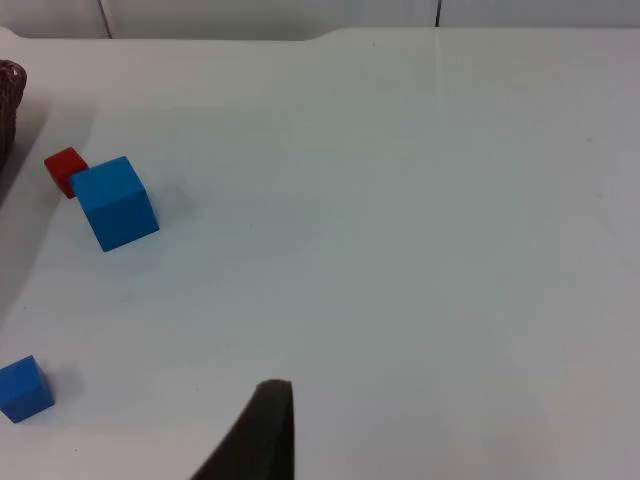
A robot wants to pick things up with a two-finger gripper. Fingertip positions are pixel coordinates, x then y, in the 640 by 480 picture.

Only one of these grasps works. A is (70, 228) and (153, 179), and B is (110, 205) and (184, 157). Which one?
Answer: A

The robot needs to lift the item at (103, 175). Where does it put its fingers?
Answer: [[74, 224], [156, 193]]

